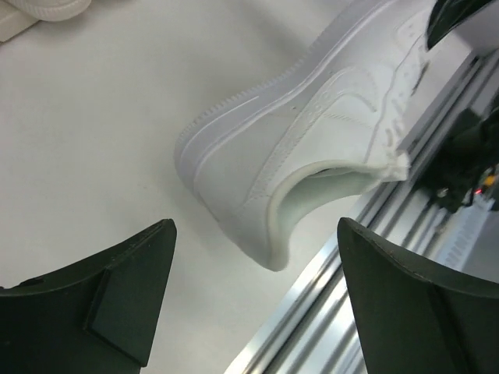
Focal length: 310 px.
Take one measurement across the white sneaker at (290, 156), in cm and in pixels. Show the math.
Physical size: about 19.8 cm
Edge pixels: (212, 215), (424, 56)
Size in pixels = sqrt((424 - 212)^2 + (215 - 56)^2) = 265 px
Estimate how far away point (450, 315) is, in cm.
6.2
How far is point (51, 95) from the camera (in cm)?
33.9
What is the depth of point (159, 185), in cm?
34.1
